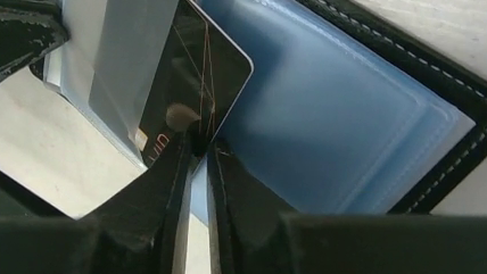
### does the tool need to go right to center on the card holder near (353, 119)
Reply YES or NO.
YES

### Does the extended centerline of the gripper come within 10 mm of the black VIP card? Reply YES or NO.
NO

